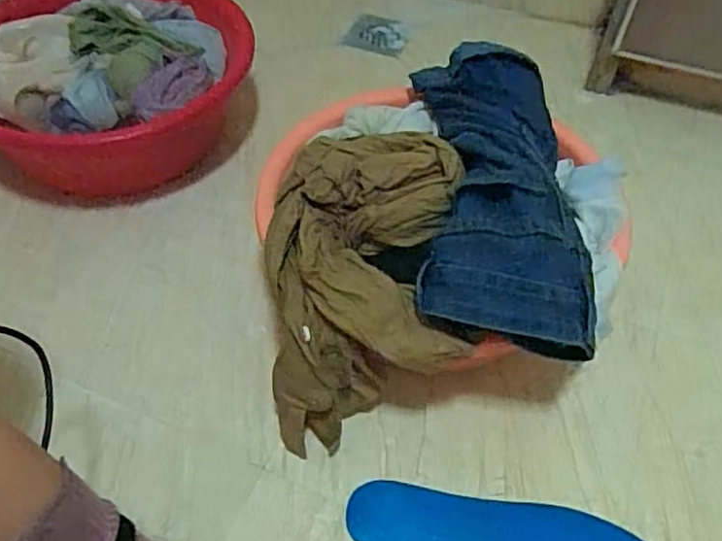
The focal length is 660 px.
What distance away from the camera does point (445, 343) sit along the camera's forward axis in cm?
52.1

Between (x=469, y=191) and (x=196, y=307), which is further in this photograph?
(x=196, y=307)

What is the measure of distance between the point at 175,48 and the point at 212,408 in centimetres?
45.2

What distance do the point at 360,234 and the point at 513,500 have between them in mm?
264

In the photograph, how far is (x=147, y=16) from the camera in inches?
32.99

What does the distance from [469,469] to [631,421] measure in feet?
0.53

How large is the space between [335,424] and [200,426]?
0.419 ft

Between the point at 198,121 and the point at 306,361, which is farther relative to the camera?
the point at 198,121

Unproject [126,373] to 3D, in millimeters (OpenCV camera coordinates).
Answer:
(-234, 103, 639)

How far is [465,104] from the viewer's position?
0.68m

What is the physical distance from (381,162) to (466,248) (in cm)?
10.0

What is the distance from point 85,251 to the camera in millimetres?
747

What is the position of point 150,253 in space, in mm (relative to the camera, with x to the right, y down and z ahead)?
(-243, -20, 741)

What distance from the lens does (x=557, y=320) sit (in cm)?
49.4

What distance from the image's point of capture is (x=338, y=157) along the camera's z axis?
55.1 cm

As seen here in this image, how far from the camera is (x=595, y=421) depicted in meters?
0.63

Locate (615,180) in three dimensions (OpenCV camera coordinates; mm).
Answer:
(239, -85, 640)

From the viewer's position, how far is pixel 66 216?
2.567 ft

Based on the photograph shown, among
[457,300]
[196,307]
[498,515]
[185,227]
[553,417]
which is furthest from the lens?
[185,227]

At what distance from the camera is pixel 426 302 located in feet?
1.67

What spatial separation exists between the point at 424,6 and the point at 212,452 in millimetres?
803

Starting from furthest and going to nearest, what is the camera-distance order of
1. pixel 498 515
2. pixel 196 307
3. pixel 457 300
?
pixel 196 307, pixel 498 515, pixel 457 300
